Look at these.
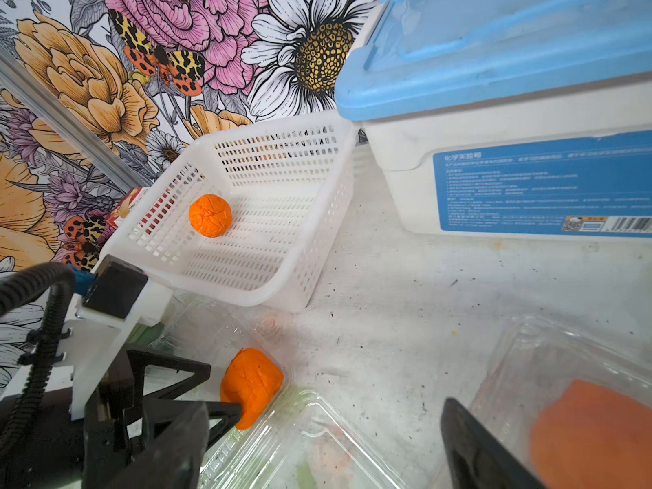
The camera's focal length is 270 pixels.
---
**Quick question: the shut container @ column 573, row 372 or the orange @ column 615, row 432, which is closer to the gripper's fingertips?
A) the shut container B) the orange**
B

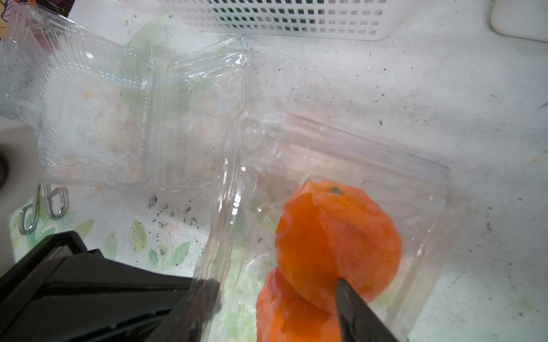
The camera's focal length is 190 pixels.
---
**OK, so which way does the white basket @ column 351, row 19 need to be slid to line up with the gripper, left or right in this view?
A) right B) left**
B

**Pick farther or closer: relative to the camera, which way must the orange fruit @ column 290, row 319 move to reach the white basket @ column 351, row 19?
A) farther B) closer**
A

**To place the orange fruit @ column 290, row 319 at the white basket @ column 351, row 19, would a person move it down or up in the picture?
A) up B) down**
A

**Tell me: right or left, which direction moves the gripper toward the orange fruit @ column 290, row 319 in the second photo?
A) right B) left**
A

